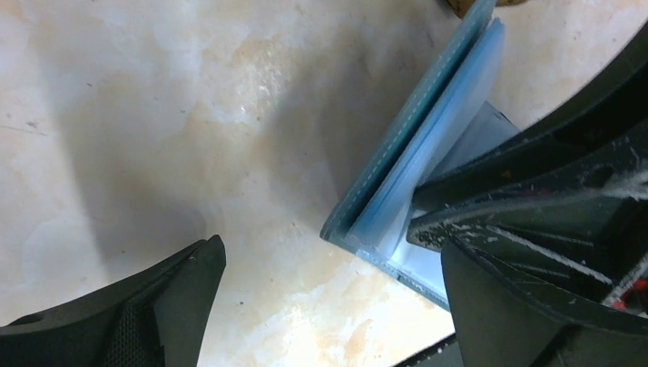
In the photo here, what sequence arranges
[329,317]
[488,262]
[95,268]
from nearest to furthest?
[488,262] < [95,268] < [329,317]

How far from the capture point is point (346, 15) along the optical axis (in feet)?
0.53

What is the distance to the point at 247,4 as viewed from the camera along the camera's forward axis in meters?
0.14

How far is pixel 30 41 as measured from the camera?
0.11m

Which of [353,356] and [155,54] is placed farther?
[353,356]

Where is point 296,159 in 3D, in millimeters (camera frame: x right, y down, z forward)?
(-11, -10, 164)

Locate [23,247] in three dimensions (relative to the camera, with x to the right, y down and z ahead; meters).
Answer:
(-0.094, 0.020, 0.122)

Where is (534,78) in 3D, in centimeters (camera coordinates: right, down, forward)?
(12.4, -6.2, 23.1)

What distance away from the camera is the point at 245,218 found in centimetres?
15.8

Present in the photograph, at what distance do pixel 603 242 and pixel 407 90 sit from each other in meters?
0.10

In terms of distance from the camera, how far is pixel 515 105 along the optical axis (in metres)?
0.23

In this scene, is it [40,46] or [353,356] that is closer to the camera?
[40,46]

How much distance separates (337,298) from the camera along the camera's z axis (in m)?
0.19

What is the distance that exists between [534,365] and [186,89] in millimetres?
128

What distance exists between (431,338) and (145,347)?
0.19 metres

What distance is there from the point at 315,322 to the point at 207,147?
0.10 metres

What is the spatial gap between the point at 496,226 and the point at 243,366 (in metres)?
0.12

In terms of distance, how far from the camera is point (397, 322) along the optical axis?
22.0cm

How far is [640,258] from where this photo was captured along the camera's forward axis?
0.415 feet

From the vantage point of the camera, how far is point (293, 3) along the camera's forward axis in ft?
0.49

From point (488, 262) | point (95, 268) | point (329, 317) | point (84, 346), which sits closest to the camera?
point (84, 346)

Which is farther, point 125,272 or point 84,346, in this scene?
point 125,272

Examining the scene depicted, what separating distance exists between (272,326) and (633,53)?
0.18 metres
